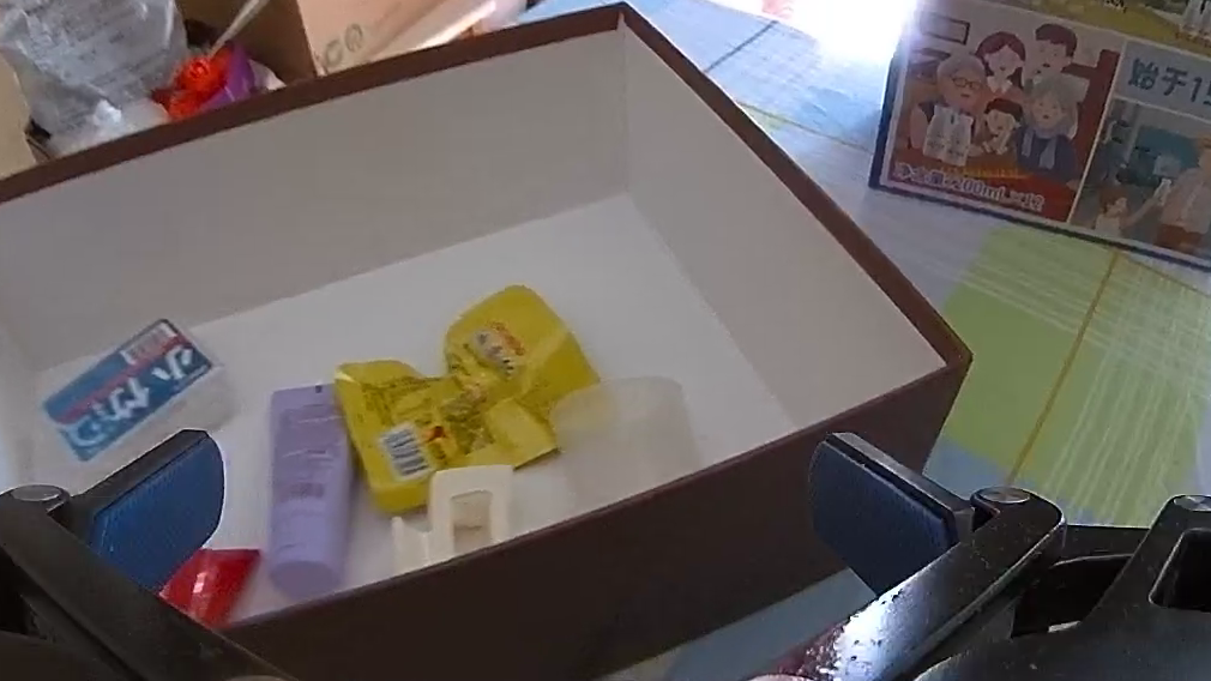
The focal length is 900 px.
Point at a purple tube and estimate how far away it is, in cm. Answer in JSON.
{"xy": [309, 486], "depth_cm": 33.5}
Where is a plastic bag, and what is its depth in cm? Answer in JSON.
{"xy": [89, 44], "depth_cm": 106.3}
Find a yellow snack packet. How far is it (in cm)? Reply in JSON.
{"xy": [461, 398], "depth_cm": 37.2}
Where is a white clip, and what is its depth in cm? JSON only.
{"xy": [461, 511], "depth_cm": 32.1}
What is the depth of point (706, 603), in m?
0.276
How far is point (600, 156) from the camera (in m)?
0.464
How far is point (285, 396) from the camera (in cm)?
39.7
